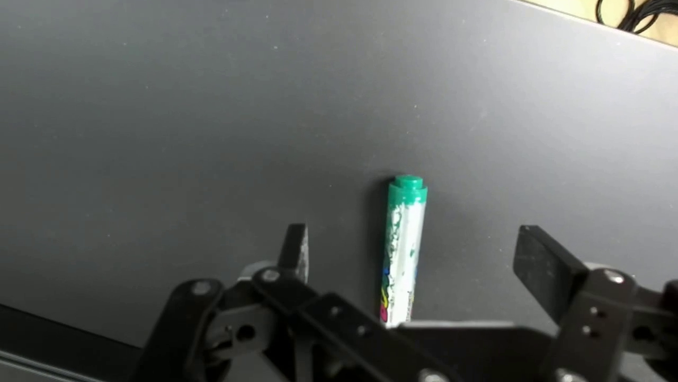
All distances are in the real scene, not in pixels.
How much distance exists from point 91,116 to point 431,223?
18.6 centimetres

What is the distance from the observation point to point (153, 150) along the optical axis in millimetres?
202

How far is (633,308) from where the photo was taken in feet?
0.322

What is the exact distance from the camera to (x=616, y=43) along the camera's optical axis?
0.649 feet

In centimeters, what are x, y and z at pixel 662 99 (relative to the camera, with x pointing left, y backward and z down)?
(-16.9, -20.5, -4.9)

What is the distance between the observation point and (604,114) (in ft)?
0.676

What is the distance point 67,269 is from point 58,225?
0.085 feet

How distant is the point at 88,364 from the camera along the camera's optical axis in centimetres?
20.7

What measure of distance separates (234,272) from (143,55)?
0.122m

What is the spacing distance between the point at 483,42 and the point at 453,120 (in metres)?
0.041

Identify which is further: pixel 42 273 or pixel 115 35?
pixel 42 273

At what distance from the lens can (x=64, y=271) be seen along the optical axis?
0.709 feet

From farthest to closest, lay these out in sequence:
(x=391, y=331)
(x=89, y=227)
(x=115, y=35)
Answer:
(x=89, y=227)
(x=115, y=35)
(x=391, y=331)

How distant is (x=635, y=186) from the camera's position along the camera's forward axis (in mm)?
216

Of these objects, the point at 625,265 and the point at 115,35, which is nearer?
the point at 115,35

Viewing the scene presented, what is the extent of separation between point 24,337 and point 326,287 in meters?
0.162

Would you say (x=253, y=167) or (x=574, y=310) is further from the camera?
(x=253, y=167)

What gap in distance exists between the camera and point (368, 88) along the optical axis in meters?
0.199

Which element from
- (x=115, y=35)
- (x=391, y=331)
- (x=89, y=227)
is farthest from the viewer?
(x=89, y=227)

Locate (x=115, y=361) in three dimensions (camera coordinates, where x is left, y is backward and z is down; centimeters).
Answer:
(12.4, -21.4, 9.3)

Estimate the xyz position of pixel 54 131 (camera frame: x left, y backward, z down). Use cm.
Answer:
(14.6, -19.8, -3.1)

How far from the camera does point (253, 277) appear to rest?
11.5cm

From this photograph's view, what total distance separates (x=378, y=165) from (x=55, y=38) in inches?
6.69
